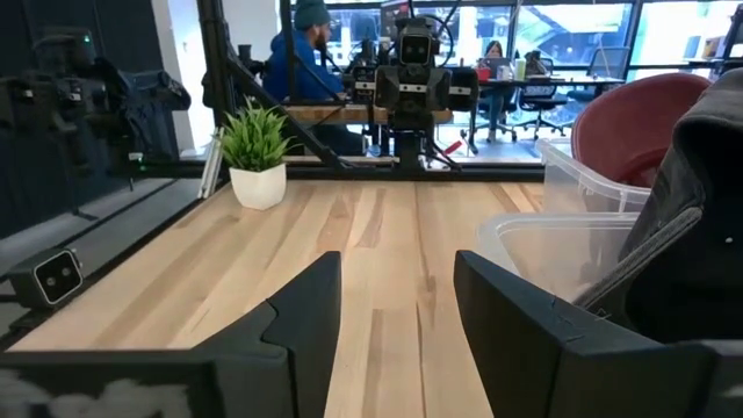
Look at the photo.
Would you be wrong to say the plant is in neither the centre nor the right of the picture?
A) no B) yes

A) no

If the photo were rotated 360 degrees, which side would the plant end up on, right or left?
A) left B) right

A) left

